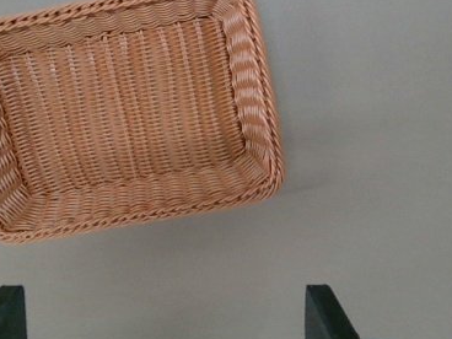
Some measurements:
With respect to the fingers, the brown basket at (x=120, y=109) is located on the left.
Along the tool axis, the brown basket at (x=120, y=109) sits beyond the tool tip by 406 mm.
